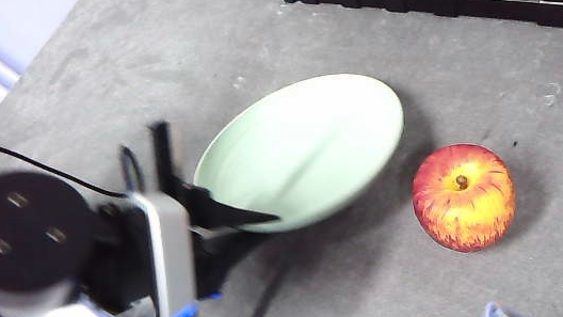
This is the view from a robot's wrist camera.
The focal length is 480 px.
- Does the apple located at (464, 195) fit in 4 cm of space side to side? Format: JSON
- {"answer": false}
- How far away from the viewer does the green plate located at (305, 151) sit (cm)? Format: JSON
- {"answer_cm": 45.0}
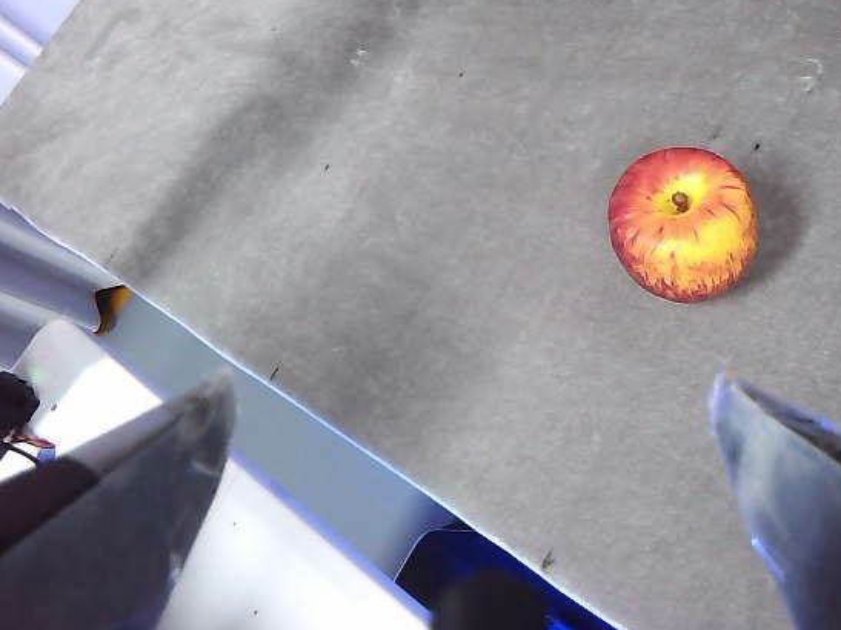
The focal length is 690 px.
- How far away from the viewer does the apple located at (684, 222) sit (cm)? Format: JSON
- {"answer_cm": 31.8}
